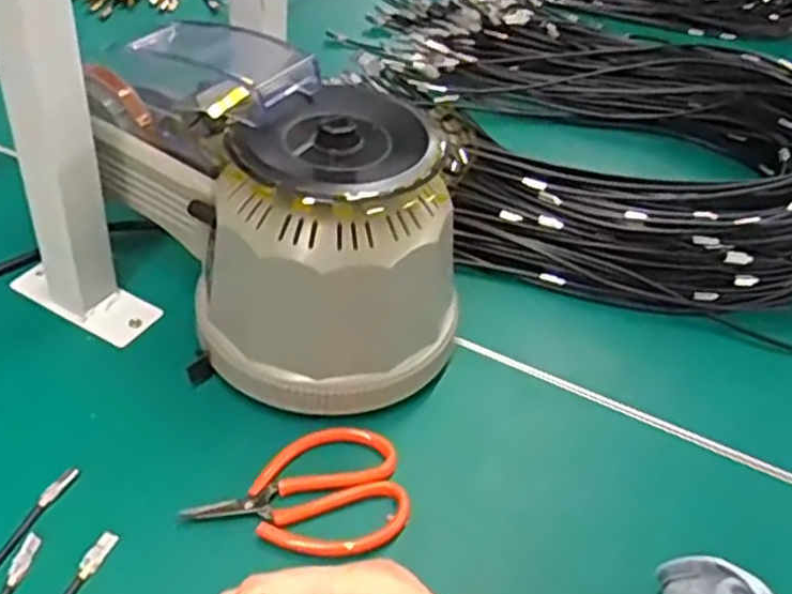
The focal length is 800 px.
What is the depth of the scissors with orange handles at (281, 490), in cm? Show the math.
Endpoints: (180, 519), (397, 454)
Real size ≈ 11.9 cm
Size in pixels = √((397 - 180)² + (519 - 454)²) = 227 px
Depth = focal length × real size / size in pixels = 800 × 11.9 / 227 = 41.9 cm
